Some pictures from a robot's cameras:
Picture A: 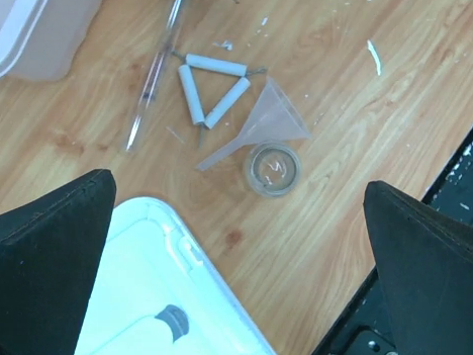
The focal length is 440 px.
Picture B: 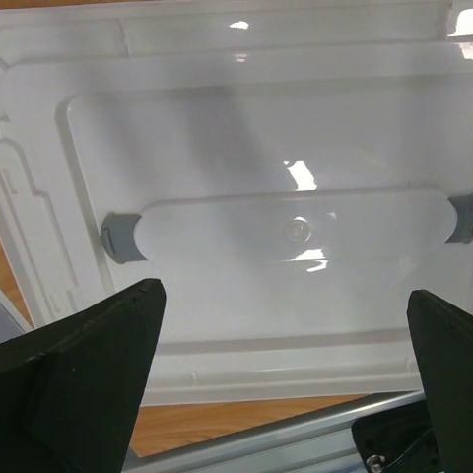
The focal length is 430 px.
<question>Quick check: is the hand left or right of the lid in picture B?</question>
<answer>left</answer>
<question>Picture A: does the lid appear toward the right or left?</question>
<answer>left</answer>
